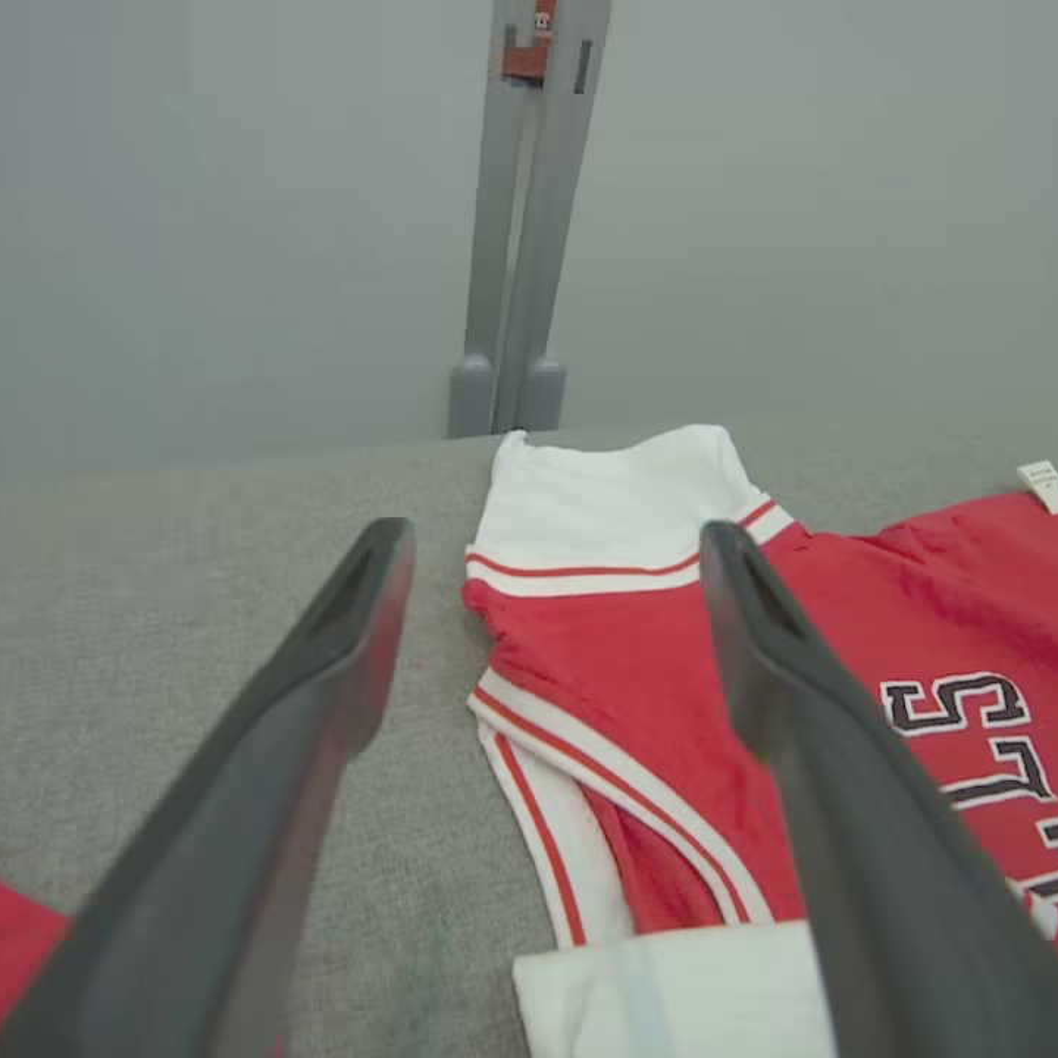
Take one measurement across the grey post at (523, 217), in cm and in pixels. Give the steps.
Actual size ≈ 7.9 cm
Opposite edges: (475, 212), (569, 223)
Size in the image = sqrt((569 - 475)^2 + (223 - 212)^2) = 95 px
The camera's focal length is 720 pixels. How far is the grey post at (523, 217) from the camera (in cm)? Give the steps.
Distance = focal length * actual size / size in the image = 720 * 7.9 / 95 = 59.9 cm
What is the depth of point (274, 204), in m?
0.522
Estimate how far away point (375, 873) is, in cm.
20.1
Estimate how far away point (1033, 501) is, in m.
0.383
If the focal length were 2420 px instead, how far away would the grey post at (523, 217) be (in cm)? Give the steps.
Distance = focal length * actual size / size in the image = 2420 * 7.9 / 95 = 201.2 cm
